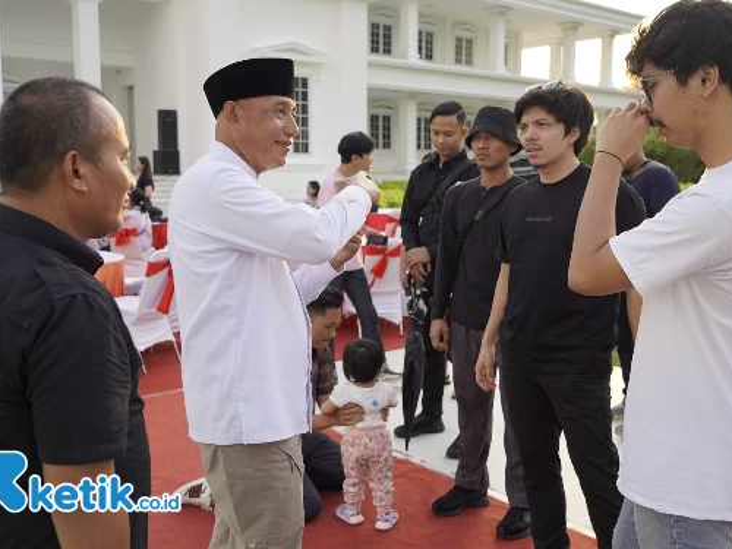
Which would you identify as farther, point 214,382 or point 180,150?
point 180,150

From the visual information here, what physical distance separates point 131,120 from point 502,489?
18.8 m

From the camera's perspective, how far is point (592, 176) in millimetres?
1751

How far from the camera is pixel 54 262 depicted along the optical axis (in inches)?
50.1

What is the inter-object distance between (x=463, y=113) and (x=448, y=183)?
1.53 feet

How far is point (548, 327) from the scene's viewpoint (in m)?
2.63

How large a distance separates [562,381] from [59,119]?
196 centimetres

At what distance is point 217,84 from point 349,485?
217 cm

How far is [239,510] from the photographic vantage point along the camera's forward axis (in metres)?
2.13

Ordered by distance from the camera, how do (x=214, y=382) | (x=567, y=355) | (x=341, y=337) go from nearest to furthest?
(x=214, y=382), (x=567, y=355), (x=341, y=337)

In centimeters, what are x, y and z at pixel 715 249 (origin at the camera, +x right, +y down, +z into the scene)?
(75, -5, 148)

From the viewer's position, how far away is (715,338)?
5.10 ft

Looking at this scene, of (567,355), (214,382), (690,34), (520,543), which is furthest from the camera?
(520,543)

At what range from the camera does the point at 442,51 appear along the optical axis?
97.3 ft

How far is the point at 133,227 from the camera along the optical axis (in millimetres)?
8616

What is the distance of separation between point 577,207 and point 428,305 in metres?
2.16

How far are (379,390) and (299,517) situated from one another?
1308mm

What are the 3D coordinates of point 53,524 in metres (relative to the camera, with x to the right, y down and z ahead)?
(-0.59, 0.47, 1.31)

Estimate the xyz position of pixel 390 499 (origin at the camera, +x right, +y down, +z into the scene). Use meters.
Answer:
(0.12, 1.15, 3.55)

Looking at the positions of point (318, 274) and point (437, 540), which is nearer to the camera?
point (318, 274)

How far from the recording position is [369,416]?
3443 millimetres

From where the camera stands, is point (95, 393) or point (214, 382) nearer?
point (95, 393)

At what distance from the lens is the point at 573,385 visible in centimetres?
258
